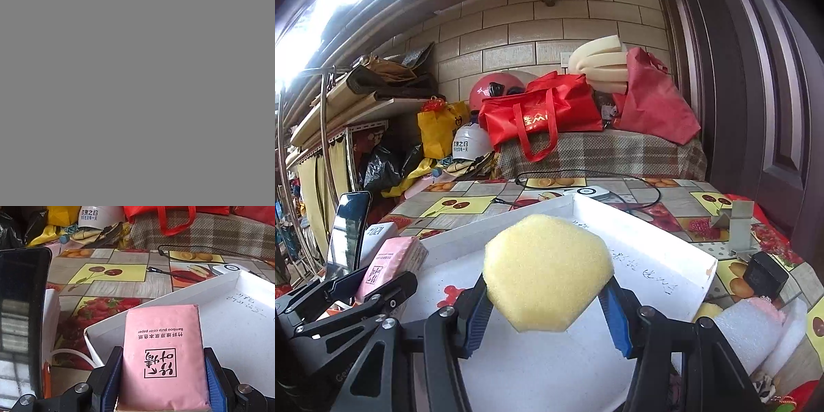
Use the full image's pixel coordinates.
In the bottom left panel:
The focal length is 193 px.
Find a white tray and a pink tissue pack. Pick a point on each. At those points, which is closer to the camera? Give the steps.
White tray: pixel (258, 340), depth: about 23.4 cm
Pink tissue pack: pixel (164, 355), depth: about 10.1 cm
Compare the depths: 10.1 < 23.4
Closer: pink tissue pack
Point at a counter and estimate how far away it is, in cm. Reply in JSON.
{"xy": [102, 277], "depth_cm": 38.6}
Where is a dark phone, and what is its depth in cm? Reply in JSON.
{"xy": [14, 327], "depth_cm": 13.4}
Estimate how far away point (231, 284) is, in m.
0.345
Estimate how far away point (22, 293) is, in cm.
14.5
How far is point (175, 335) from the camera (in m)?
0.109
